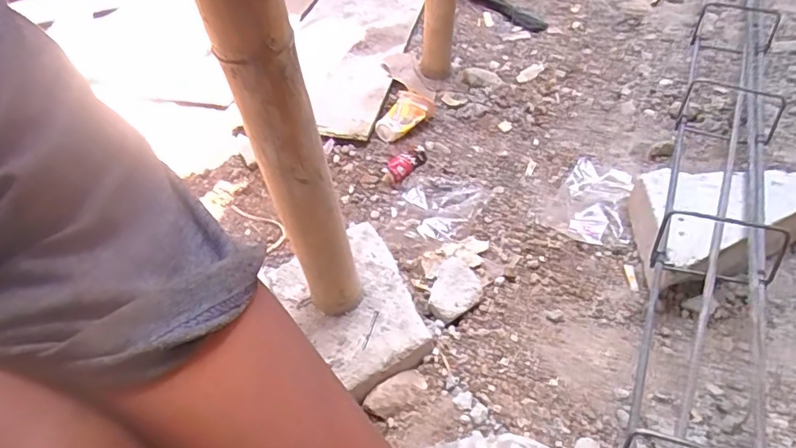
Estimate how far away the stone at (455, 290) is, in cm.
67.5
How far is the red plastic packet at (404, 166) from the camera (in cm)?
84.4
